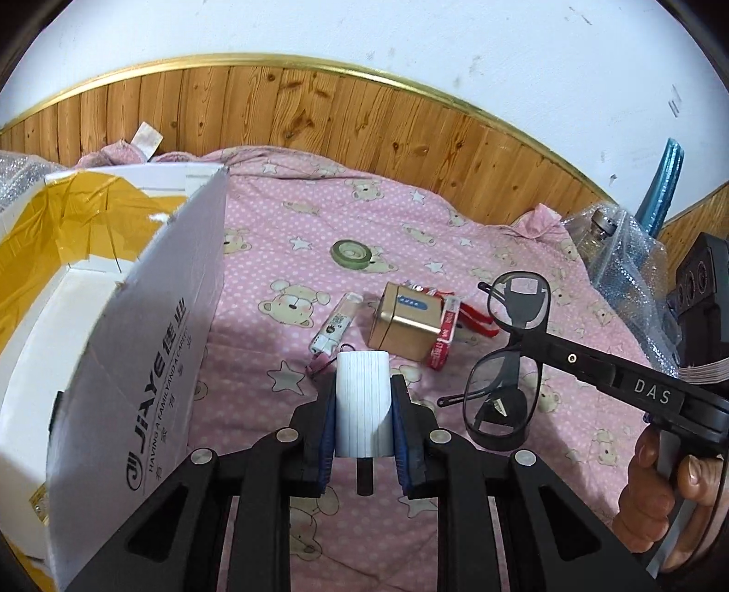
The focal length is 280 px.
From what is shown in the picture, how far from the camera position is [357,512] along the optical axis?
141 millimetres

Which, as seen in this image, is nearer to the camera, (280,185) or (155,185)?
(155,185)

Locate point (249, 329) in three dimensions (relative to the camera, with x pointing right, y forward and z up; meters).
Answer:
(-0.098, 0.227, -0.028)

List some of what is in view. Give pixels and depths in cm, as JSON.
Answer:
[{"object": "red-and-white staple box", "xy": [444, 337], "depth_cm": 22.8}, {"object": "small white tube", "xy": [338, 323], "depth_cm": 24.7}, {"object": "green tape roll", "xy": [352, 254], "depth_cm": 34.3}, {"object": "pink teddy-bear quilt", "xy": [415, 543], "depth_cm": 12.9}, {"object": "gold tin box", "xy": [405, 326], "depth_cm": 22.5}, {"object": "small white ribbed charger block", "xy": [363, 402], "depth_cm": 9.9}]

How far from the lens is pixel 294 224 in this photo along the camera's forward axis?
358 mm

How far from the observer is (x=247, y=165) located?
41.4cm

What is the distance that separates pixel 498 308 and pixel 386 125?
379 millimetres

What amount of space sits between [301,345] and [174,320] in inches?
4.62

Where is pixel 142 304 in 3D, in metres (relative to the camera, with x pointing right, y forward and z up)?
(-0.092, 0.091, -0.002)

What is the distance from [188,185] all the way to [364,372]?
0.651 ft

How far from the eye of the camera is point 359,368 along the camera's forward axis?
0.106 metres

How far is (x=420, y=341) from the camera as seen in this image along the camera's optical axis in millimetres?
232

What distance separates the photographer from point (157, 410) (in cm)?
10.2

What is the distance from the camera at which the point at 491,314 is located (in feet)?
0.676

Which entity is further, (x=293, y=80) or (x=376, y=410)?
(x=293, y=80)

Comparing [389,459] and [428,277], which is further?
[428,277]

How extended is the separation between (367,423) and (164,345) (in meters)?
0.106

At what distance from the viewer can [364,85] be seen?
14.52 inches
